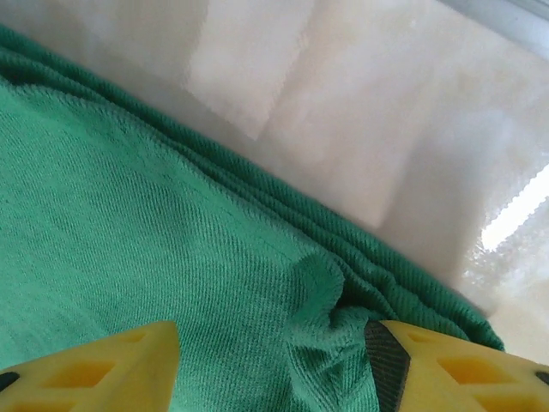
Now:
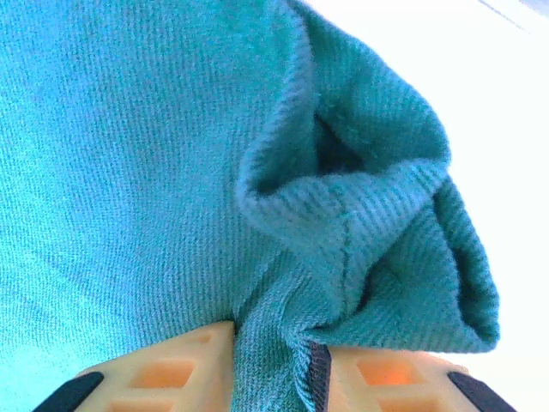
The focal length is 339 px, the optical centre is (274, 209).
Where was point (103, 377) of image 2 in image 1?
on the gripper
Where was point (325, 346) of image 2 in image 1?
on the gripper
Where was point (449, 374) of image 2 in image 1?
on the gripper
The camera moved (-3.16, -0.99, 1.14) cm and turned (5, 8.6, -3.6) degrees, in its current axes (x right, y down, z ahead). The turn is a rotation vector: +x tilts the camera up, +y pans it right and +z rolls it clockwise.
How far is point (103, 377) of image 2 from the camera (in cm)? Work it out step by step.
Match in image 1: it moves with the camera, so can't triangulate
Depth by eye ~ 6.3 cm
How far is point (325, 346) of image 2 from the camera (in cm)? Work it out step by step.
Match in image 1: it moves with the camera, so can't triangulate
Depth by eye ~ 7.5 cm
